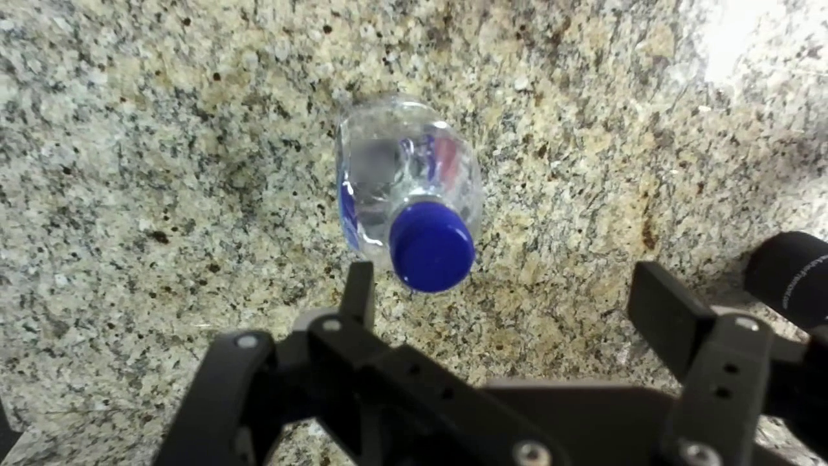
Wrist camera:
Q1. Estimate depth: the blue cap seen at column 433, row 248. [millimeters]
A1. 164 mm.

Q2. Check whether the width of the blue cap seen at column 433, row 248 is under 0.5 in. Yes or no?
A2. no

